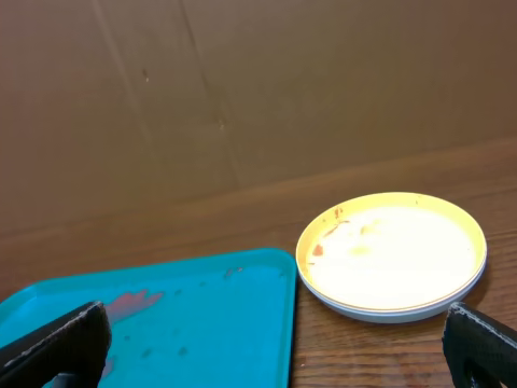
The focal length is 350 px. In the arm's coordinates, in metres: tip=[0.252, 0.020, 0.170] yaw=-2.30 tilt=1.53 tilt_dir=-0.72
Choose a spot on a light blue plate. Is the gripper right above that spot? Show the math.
Light blue plate: pixel (203, 312)
Spot straight below the gripper: below the image
Error right in the image ≈ -0.127 m
Error up in the image ≈ 0.205 m
Image right, in the arm's axes = (cos(yaw), sin(yaw)) = (cos(-2.30), sin(-2.30)) = (-0.666, -0.746)
Image up, in the arm's axes = (-sin(yaw), cos(yaw)) = (0.746, -0.666)
Move = error right × image right + error up × image up = -0.127 × (-0.666, -0.746) + 0.205 × (0.746, -0.666) = (0.238, -0.042) m
Goal = tip + move = (0.252, 0.020) + (0.238, -0.042) = (0.490, -0.022) m
Length of the move = √(0.238² + (-0.042)²) = 0.242 m
Lined up (within 0.02 m)? 0.242 ≥ 0.02, so no
